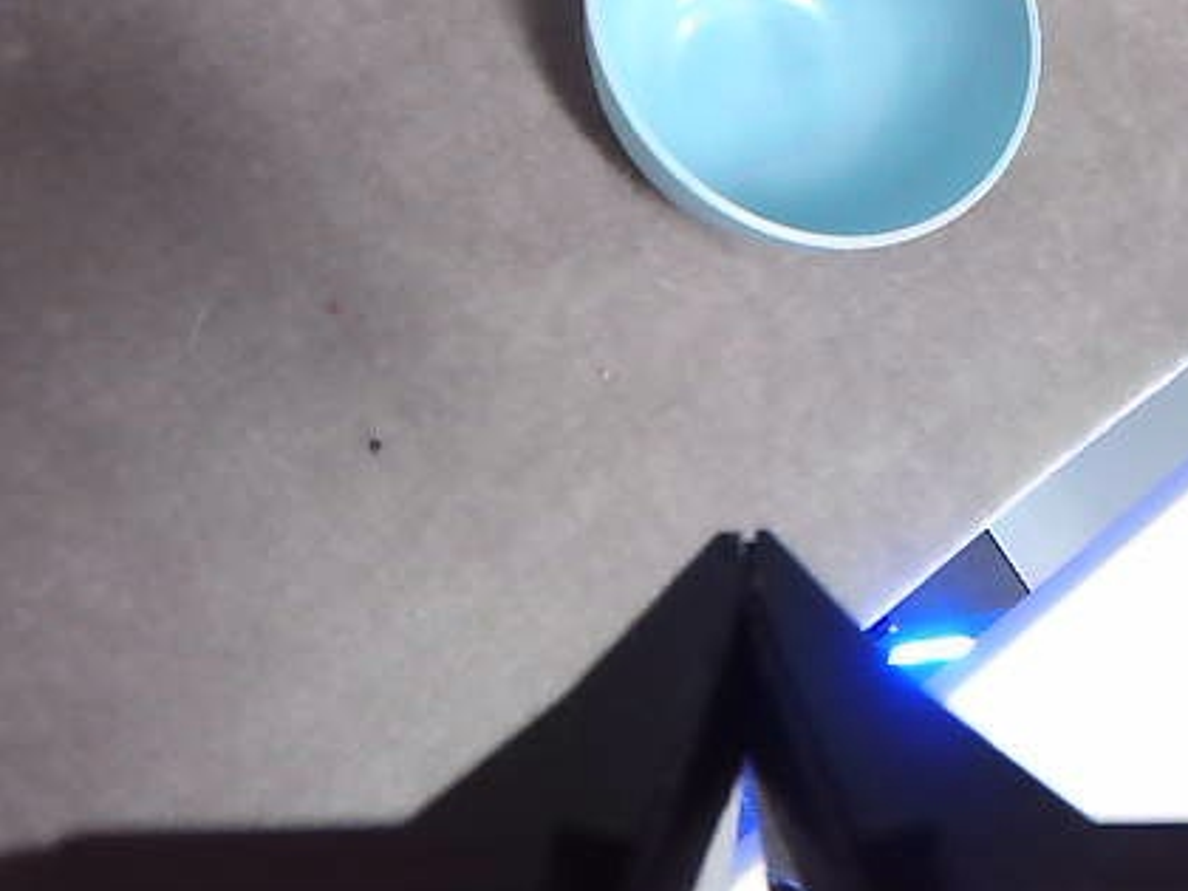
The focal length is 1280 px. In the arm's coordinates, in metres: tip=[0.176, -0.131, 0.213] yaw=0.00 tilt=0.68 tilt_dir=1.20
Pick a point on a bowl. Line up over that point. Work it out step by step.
Bowl: pixel (813, 29)
Where the gripper would land: (516, 655)
Offset right in the picture ≈ 0.076 m
Offset up in the picture ≈ 0.173 m
Picture right, in the arm's axes = (cos(yaw), sin(yaw)) = (cos(0.00), sin(0.00)) = (1.000, 0.000)
Picture up, in the arm's axes = (-sin(yaw), cos(yaw)) = (0.000, 1.000)
Move = offset right × picture right + offset up × picture up = 0.076 × (1.000, 0.000) + 0.173 × (0.000, 1.000) = (0.076, 0.173) m
Goal = tip + move = (0.176, -0.131) + (0.076, 0.173) = (0.252, 0.042) m
Length of the move = √(0.076² + 0.173²) = 0.189 m
Lined up before the move (within 0.02 m)? 0.189 ≥ 0.02, so no
